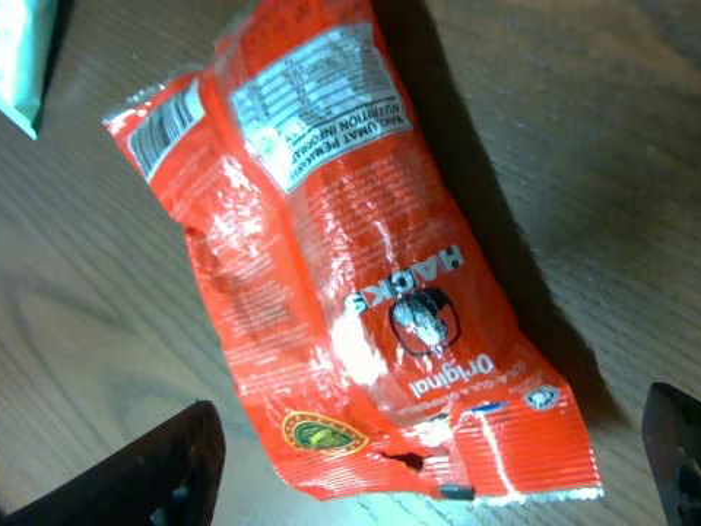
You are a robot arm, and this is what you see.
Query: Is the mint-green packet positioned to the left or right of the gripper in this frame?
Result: left
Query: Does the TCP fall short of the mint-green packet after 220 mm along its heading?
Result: no
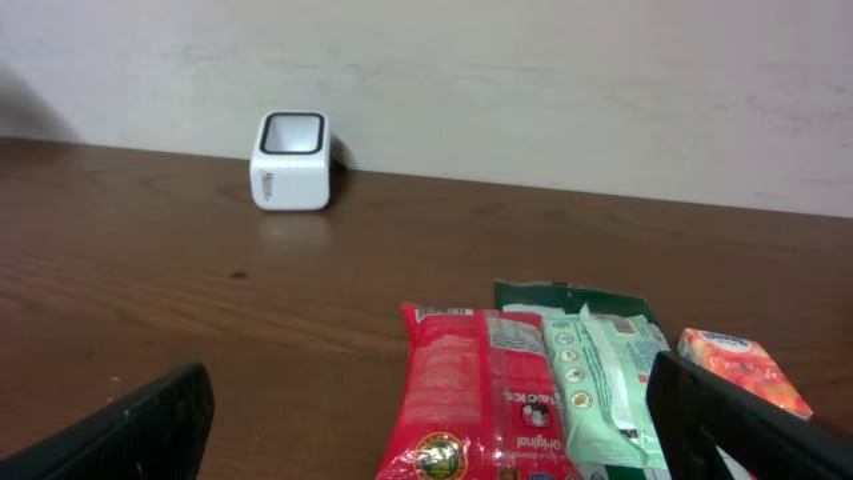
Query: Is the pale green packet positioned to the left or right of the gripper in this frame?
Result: right
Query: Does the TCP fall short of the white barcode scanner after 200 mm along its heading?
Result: yes
